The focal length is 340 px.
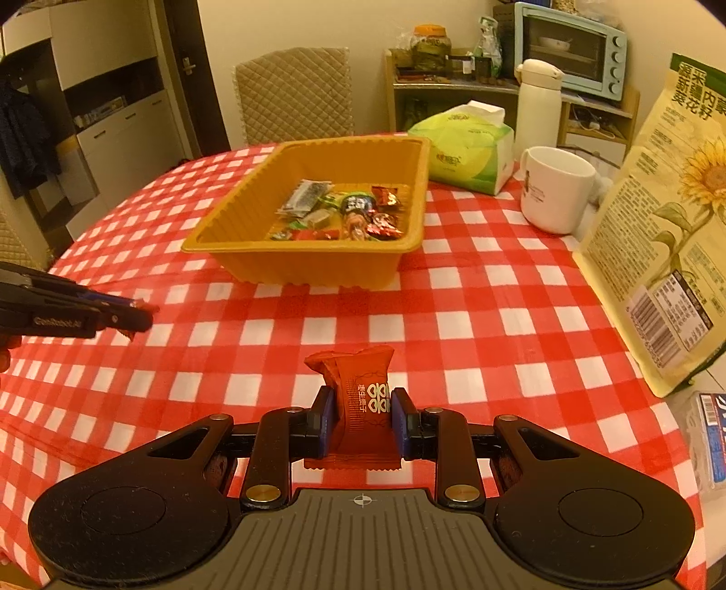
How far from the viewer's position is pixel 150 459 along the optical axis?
0.061 meters

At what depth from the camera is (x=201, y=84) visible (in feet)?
7.702

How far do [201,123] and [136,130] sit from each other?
0.813 metres

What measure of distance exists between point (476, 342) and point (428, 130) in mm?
318

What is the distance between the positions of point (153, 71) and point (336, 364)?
346.0 cm

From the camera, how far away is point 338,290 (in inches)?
12.16

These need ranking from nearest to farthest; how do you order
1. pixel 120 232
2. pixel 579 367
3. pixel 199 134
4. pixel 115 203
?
pixel 579 367 < pixel 120 232 < pixel 115 203 < pixel 199 134

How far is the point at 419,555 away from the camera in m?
0.042

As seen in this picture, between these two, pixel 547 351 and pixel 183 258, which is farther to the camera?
pixel 183 258

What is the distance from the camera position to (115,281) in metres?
0.360

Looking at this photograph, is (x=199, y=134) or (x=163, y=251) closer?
(x=163, y=251)

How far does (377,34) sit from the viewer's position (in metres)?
0.988

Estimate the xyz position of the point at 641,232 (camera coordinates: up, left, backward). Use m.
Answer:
(0.073, -0.248, -0.219)

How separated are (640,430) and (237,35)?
5.370 ft

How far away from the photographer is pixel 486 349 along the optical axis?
0.251 m

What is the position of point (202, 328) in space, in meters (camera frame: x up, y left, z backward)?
(-0.013, 0.151, -0.293)

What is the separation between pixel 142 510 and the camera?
0.146 feet
